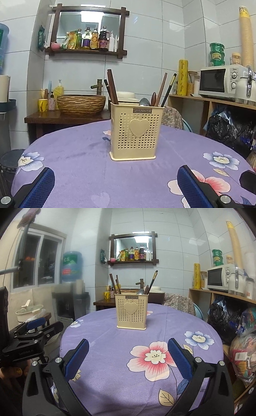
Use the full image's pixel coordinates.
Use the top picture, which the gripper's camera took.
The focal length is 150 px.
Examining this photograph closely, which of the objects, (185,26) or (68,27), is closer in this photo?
(68,27)

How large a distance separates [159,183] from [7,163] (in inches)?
35.38

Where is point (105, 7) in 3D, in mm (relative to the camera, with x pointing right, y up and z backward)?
(-207, 1034, -1379)

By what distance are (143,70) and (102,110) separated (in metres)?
0.648

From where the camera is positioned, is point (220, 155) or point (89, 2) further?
point (89, 2)

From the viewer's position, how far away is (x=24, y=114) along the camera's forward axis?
2.993 ft

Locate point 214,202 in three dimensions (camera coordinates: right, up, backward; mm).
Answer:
(48, -50, -60)

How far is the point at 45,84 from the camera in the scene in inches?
51.07

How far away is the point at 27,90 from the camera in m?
0.917

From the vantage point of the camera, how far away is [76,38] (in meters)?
1.259

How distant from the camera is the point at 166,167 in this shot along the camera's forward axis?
37.7cm

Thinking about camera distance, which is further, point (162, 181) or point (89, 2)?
point (89, 2)

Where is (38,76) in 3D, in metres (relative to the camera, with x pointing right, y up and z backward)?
(-0.759, 0.258, -1.155)

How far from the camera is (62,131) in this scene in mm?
598

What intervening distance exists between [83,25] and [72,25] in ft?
0.372

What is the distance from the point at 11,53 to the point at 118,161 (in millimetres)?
1083

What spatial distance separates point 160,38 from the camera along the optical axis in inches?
61.29

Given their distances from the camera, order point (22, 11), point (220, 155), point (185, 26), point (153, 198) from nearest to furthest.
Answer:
point (153, 198)
point (220, 155)
point (22, 11)
point (185, 26)

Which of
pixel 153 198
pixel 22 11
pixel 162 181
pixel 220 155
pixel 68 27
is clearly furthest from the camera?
pixel 68 27

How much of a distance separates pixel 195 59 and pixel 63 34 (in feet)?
4.400

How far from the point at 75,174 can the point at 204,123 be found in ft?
4.223

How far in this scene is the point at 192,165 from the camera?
38.9 centimetres

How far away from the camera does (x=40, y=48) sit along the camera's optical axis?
3.386ft
